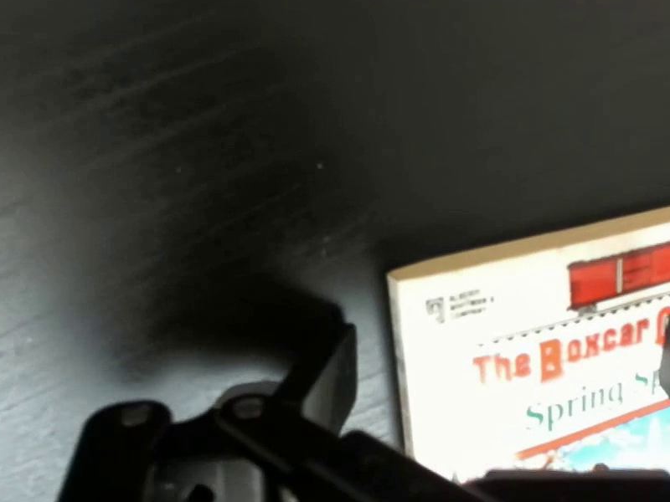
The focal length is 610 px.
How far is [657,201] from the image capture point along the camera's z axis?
0.567ft

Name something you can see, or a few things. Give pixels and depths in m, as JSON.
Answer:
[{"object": "book", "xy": [558, 328], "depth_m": 0.163}]

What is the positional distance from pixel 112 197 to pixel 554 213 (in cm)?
11.0

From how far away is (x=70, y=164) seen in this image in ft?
0.420

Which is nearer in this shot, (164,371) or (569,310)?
(164,371)

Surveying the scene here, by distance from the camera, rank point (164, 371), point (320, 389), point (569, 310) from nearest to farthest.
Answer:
point (320, 389) → point (164, 371) → point (569, 310)

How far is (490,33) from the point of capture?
14.6 centimetres

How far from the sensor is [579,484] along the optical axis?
90 mm

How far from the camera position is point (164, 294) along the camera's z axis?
13.9cm

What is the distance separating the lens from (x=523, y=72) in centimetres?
15.1

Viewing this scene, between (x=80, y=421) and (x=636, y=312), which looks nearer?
(x=80, y=421)

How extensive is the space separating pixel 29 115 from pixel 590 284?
138mm

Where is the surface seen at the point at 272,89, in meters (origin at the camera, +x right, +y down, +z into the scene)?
(-0.013, -0.035, 0.136)

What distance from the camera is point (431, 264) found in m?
0.154

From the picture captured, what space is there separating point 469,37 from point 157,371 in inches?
4.18

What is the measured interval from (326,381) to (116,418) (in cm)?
3.9

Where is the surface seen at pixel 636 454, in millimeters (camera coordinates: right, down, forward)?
(93, 63, 182)

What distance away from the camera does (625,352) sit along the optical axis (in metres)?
0.171
